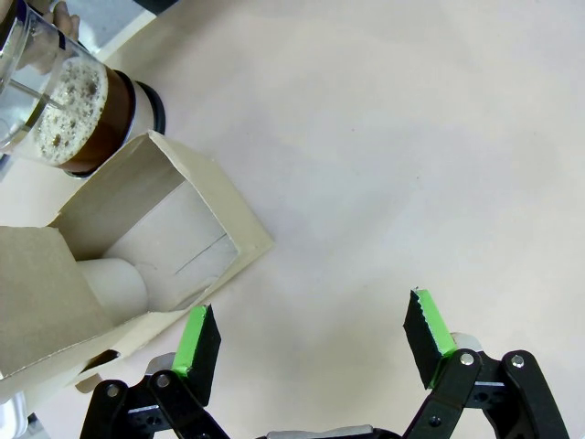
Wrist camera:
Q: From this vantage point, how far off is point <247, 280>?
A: Roughly 250 mm
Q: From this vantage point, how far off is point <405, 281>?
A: Roughly 231 mm
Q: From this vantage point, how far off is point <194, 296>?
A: Roughly 255 mm
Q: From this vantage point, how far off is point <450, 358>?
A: Roughly 90 mm
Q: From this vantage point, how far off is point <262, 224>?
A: Roughly 250 mm
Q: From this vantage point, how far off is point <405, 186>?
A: Roughly 234 mm
